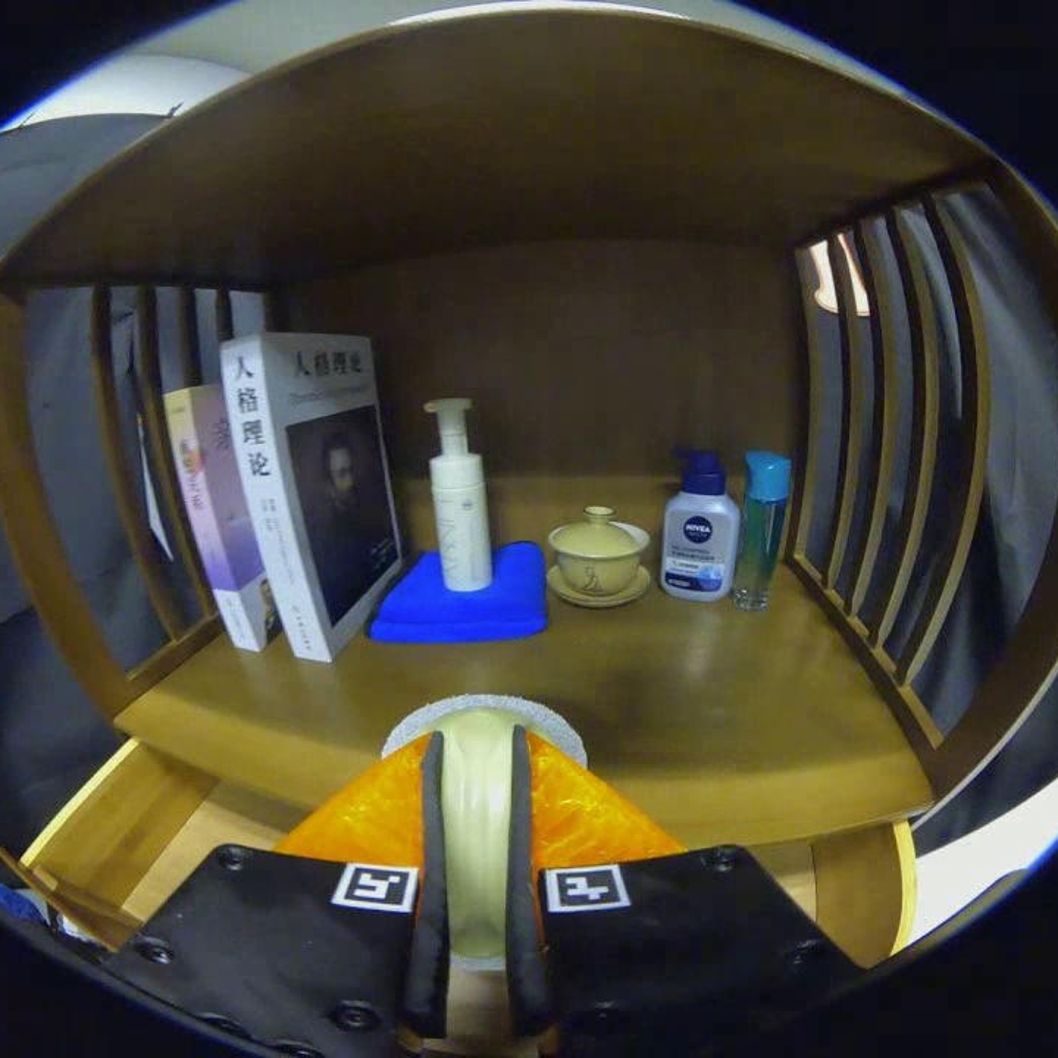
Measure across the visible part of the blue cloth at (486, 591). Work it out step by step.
Physical size ≈ 12.9 cm
Edges: (384, 600), (544, 587)
Size in the image = √((544 - 384)² + (600 - 587)²) = 161 px
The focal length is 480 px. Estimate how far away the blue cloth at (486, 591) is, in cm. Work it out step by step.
Distance from the camera = focal length · physical size / size in the image = 480 · 12.9 / 161 = 38.5 cm
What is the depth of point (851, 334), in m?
0.241
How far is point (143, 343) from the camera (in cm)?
27.6
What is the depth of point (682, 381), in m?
0.397
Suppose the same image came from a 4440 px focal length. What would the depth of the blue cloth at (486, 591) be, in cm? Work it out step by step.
Distance from the camera = focal length · physical size / size in the image = 4440 · 12.9 / 161 = 355.8 cm
